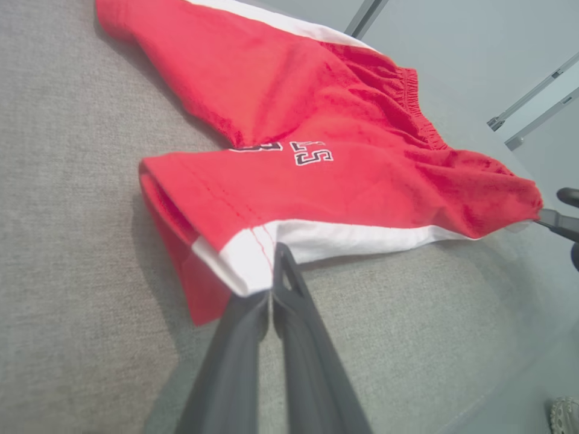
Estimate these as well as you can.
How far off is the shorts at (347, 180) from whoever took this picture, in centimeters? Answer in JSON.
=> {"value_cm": 17.8}
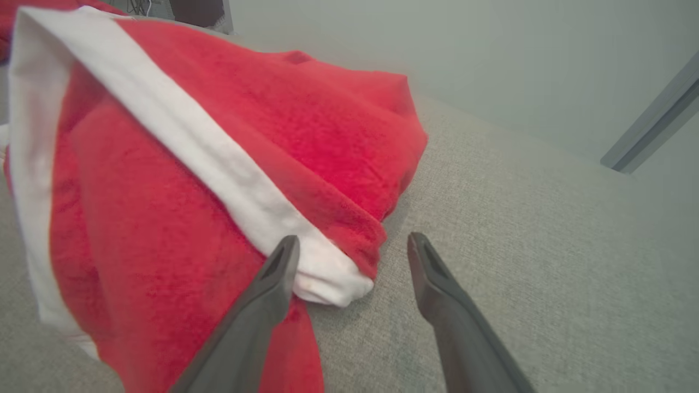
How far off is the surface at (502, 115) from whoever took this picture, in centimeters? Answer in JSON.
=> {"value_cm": 54.1}
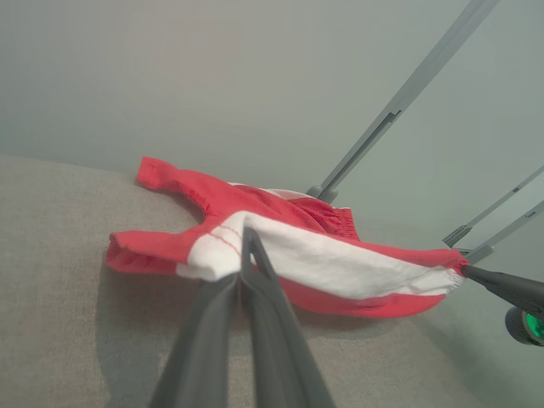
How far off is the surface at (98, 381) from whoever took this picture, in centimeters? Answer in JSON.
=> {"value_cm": 14.4}
